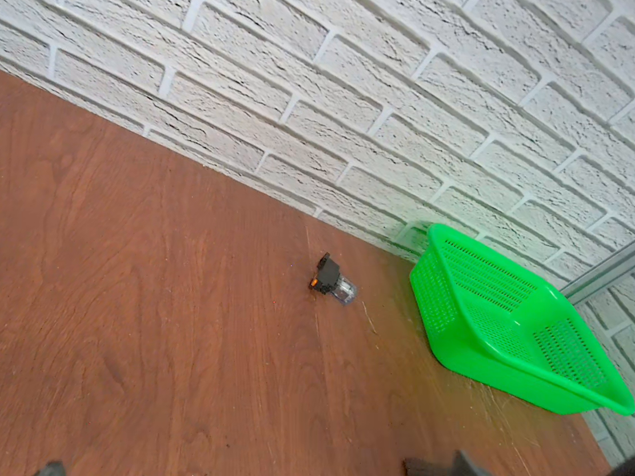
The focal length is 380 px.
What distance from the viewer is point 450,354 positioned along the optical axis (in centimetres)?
61.8

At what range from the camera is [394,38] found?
1.833ft

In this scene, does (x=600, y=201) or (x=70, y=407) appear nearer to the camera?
(x=70, y=407)

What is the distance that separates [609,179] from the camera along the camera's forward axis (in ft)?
2.542

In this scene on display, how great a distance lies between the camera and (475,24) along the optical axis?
0.570 meters

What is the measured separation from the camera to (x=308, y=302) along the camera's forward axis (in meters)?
0.544

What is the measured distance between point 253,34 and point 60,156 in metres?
0.293

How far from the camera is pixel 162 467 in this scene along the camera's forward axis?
299mm

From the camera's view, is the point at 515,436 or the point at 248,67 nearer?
the point at 248,67

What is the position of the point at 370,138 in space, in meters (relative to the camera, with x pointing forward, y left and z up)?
(0.644, -0.078, 0.147)

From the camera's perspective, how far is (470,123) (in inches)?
26.01

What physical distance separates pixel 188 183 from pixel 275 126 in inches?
6.26

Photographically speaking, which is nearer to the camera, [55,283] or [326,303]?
[55,283]

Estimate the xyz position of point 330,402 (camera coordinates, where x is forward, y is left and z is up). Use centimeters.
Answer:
(45.1, -1.2, -18.1)

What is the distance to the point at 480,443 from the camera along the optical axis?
1.848ft

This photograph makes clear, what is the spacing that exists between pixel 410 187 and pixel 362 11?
0.947 ft

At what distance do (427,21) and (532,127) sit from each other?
0.848 feet

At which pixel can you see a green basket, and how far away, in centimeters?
(509, 316), 87.6 centimeters
